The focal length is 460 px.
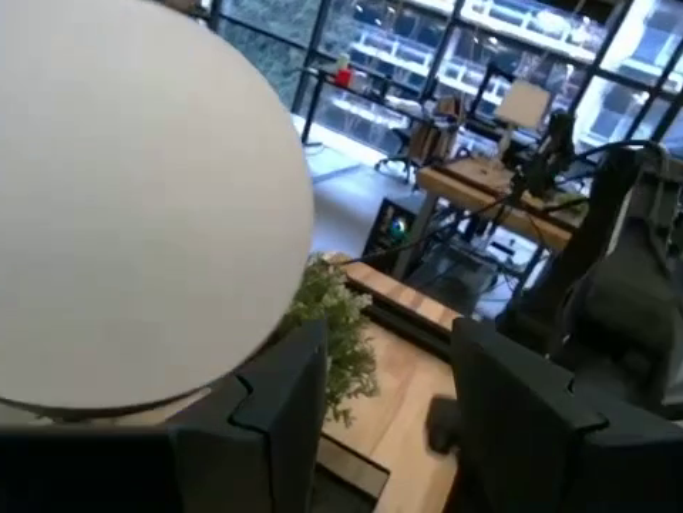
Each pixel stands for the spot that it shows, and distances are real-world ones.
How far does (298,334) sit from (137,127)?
0.15 meters

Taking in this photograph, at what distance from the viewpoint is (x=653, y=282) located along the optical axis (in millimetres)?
362

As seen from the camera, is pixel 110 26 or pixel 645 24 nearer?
pixel 110 26

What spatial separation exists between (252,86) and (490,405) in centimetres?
20.3

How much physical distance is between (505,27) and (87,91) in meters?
5.20

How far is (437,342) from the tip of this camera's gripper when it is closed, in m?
0.72

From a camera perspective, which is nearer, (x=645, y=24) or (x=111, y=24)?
(x=111, y=24)

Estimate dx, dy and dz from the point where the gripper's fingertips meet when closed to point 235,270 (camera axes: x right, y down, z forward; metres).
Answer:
(-0.063, -0.014, 0.112)

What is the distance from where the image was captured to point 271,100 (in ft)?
0.79

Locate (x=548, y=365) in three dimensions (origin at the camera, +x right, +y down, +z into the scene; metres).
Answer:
(0.035, 0.019, 0.077)

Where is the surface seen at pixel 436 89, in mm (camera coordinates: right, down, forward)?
(1007, -1777, 4882)

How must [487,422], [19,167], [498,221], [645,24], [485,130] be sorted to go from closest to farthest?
1. [487,422]
2. [19,167]
3. [498,221]
4. [485,130]
5. [645,24]

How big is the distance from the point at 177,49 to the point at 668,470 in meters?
0.24

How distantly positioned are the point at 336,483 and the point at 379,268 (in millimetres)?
2495

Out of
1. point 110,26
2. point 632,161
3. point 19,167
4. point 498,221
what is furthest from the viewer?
point 498,221

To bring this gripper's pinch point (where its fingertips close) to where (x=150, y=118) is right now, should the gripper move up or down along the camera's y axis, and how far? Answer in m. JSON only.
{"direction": "up", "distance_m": 0.080}

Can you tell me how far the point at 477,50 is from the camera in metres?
4.68

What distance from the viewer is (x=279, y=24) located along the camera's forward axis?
17.359 ft

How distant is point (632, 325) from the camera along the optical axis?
13.27 inches

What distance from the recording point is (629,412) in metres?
0.06

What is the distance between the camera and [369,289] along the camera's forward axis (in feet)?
2.91

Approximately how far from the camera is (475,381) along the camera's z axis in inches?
3.48

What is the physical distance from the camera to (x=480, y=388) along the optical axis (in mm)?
87

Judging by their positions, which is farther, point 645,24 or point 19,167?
point 645,24

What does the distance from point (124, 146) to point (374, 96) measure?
190.87 inches

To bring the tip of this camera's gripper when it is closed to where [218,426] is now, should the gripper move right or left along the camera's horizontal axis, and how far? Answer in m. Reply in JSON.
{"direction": "left", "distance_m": 0.028}

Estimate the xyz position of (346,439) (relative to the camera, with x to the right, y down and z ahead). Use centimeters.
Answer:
(0.6, 22.3, 55.8)
